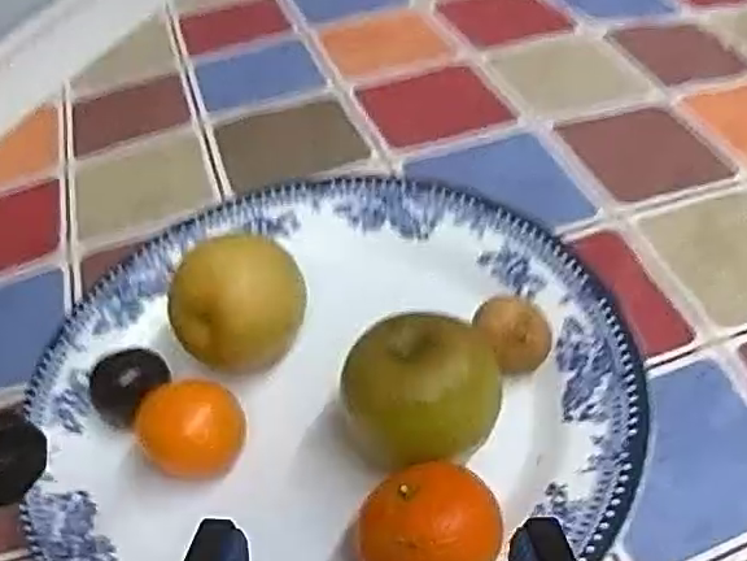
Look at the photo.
Q: Pick the blue-and-white plate near (92,547) as your reference: is the green apple to the left or to the right in the frame?
[1] left
[2] right
A: 2
Q: What horizontal direction, left or right, takes the green apple to the dark plum in this picture?
[1] left
[2] right
A: 1
Q: Find the small brown fruit near (512,334) in the image. Is the yellow pear to the right or left of it?
[1] right
[2] left
A: 2
Q: Does the yellow pear measure over 3.3 cm across?
[1] Yes
[2] No
A: 1
Q: Which is it in the photo: is the small brown fruit near (512,334) up or down from the blue-and-white plate near (92,547)?
[1] up
[2] down
A: 1
Q: The green apple won't move. To reach it, does the blue-and-white plate near (92,547) go up or down in the image?
[1] down
[2] up
A: 2
Q: In the photo, compared with the green apple, is the yellow pear down or up?
[1] down
[2] up
A: 2
